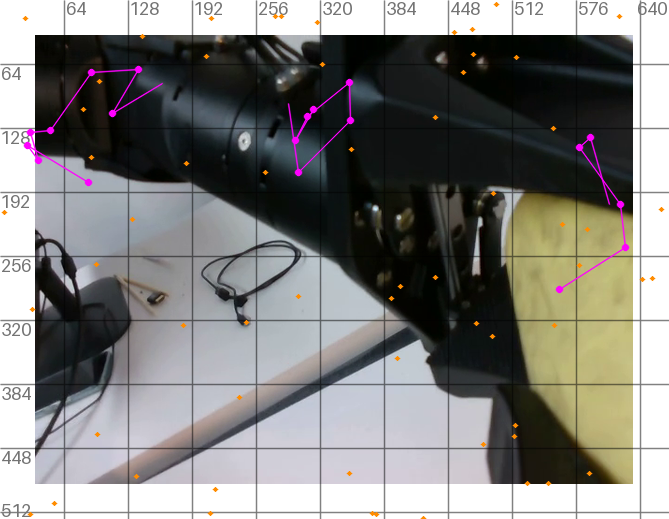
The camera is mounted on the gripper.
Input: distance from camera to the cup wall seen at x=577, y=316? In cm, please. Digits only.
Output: 9.7
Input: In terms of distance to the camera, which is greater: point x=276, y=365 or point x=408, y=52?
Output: point x=276, y=365
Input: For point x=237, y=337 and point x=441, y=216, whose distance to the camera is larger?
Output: point x=237, y=337
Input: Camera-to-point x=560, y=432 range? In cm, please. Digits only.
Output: 9.2
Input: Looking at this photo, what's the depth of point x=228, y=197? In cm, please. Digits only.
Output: 17.0
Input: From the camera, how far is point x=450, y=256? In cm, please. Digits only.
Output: 15.6
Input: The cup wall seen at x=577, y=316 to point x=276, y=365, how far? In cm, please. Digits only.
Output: 55.3
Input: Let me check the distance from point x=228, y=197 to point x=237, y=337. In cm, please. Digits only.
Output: 55.5
